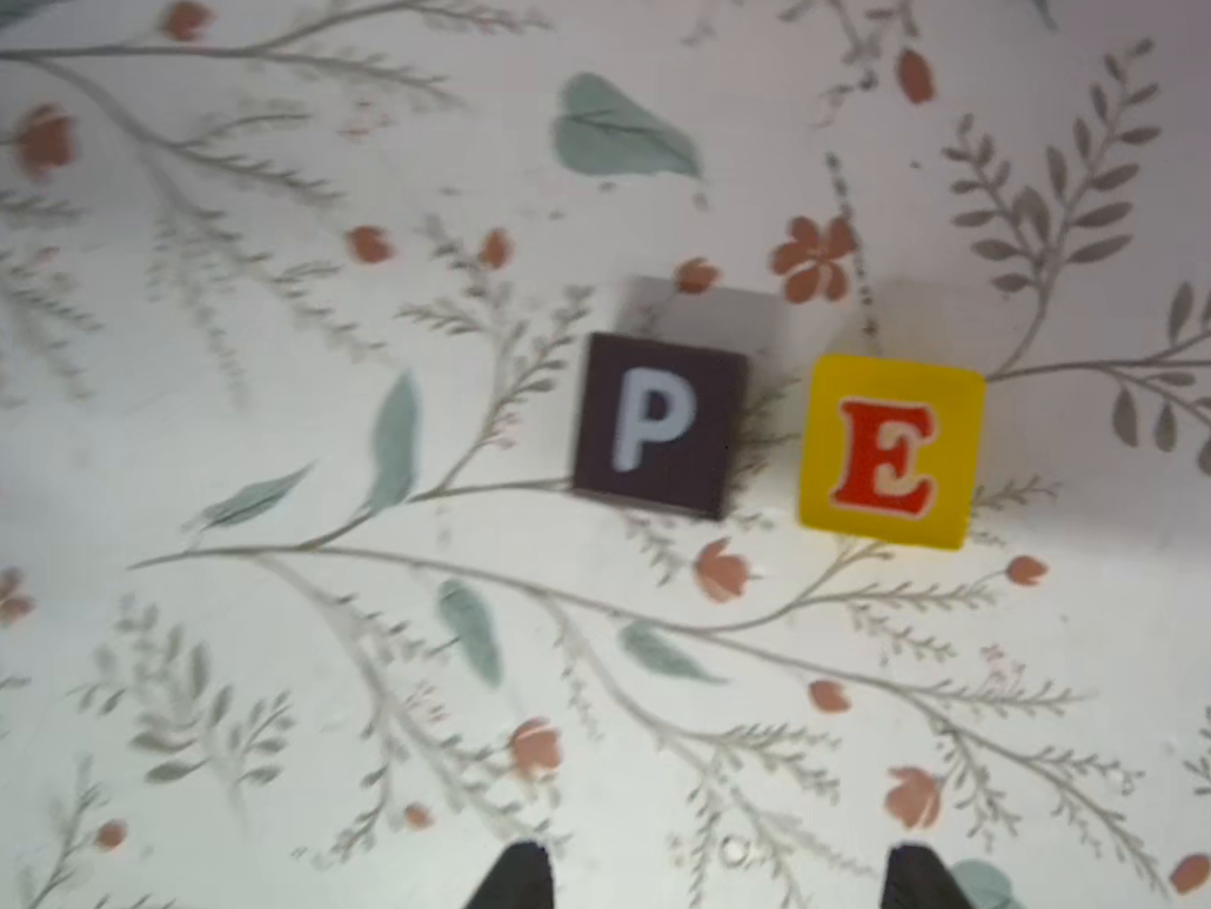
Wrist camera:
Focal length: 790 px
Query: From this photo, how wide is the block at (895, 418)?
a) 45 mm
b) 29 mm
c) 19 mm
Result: b) 29 mm
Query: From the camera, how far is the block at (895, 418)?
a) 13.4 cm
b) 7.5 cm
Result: a) 13.4 cm
